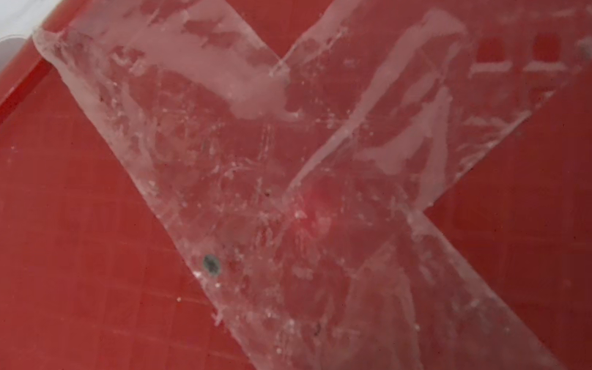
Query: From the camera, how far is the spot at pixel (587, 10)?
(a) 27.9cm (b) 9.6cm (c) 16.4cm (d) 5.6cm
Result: b
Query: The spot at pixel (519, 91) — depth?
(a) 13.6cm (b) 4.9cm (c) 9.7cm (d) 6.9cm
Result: c
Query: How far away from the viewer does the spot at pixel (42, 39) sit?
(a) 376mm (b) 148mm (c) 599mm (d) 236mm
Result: b
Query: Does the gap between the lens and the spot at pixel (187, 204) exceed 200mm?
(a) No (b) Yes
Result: a
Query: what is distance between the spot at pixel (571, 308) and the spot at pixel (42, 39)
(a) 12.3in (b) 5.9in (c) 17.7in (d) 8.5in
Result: b
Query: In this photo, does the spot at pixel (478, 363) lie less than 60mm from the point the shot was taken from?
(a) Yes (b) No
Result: b
